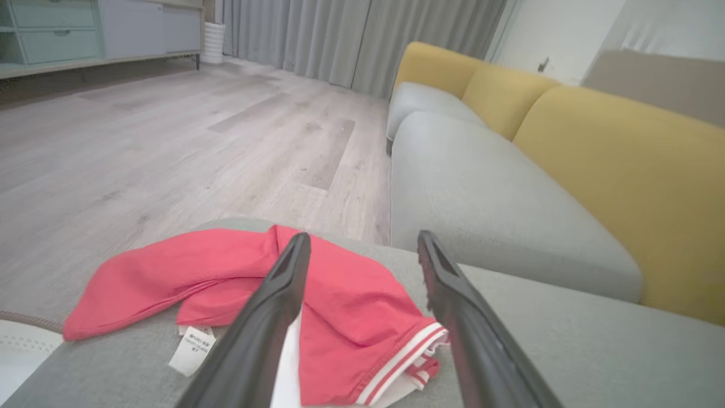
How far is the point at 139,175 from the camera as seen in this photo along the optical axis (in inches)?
40.31

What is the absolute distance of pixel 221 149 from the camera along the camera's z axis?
1339mm

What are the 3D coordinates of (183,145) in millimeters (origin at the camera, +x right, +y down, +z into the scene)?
(-841, -332, 1286)

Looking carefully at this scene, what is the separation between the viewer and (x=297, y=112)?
83.56 inches

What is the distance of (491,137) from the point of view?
126.3 cm

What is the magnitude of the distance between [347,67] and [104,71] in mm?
2406

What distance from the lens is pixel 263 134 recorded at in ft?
5.302

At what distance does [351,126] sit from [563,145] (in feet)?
4.833

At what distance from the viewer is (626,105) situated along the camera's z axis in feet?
3.006

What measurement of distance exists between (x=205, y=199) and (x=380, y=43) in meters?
3.110

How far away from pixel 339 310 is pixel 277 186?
3.368 ft

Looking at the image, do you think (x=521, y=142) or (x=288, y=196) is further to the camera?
(x=521, y=142)

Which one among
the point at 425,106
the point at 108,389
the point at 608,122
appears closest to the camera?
the point at 108,389

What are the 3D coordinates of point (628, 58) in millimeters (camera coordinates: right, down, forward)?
(1273, -749, 1242)

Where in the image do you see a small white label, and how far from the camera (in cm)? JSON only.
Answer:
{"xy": [192, 349], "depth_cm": 23.0}

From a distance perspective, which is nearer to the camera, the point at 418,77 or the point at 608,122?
the point at 608,122

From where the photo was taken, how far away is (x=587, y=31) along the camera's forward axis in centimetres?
157.5

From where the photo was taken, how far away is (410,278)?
14.25 inches
